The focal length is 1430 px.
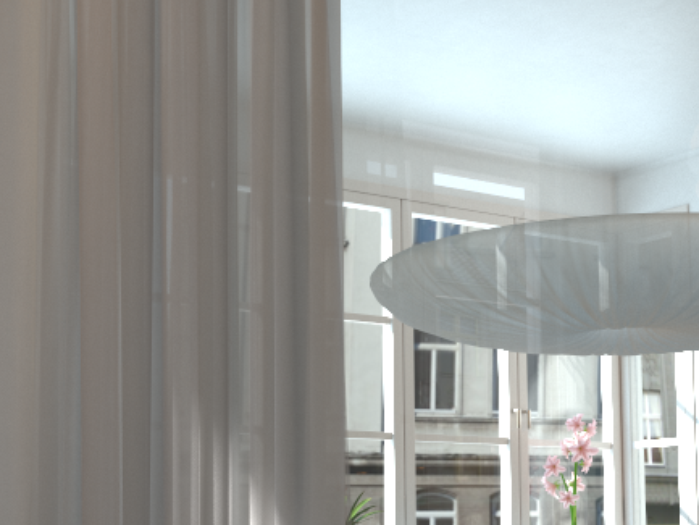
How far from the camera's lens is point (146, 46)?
1639 millimetres

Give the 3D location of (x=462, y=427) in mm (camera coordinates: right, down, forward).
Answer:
(226, 328, 2829)

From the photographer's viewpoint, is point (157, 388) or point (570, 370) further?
point (570, 370)

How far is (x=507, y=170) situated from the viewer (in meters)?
2.80

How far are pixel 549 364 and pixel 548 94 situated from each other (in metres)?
0.51

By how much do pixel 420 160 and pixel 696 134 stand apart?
77 cm

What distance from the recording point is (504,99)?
9.30 feet

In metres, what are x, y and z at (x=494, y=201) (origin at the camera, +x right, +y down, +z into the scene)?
(0.29, -0.12, 2.83)

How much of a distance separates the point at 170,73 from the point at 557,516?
1.27 meters

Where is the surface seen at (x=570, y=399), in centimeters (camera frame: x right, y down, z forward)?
(40, 25, 258)

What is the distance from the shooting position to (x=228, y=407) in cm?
163

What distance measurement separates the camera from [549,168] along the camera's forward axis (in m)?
2.70

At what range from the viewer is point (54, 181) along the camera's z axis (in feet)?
5.23

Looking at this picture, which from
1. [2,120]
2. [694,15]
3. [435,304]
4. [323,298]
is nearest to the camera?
[2,120]

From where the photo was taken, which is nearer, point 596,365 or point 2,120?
point 2,120

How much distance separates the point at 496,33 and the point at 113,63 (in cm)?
140

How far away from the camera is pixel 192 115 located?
1663 millimetres

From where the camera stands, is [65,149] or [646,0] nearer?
[65,149]

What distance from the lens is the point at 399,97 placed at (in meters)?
3.14

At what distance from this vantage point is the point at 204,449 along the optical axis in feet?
5.21

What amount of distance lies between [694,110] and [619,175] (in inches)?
7.6

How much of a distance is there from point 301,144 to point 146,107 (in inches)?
9.9

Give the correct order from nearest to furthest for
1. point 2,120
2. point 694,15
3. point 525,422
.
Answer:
point 2,120
point 694,15
point 525,422
